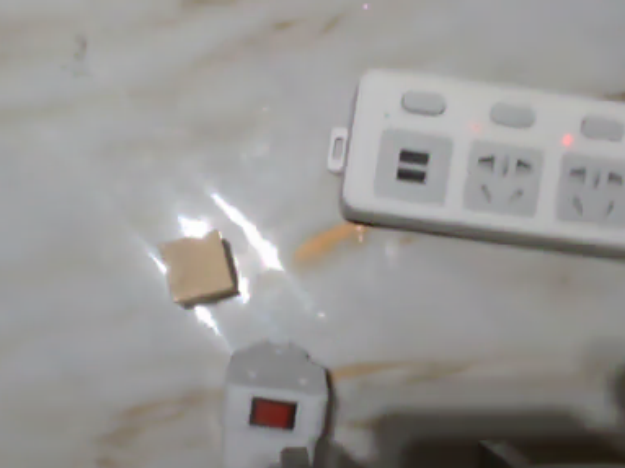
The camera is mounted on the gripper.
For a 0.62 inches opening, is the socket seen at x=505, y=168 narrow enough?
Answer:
no
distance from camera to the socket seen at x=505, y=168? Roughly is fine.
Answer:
35 centimeters
